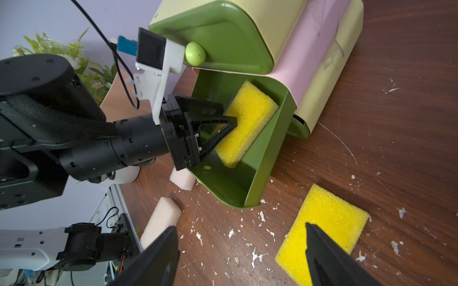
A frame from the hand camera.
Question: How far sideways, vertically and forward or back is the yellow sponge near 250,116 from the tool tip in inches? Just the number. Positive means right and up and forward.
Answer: (0.8, 0.5, 7.0)

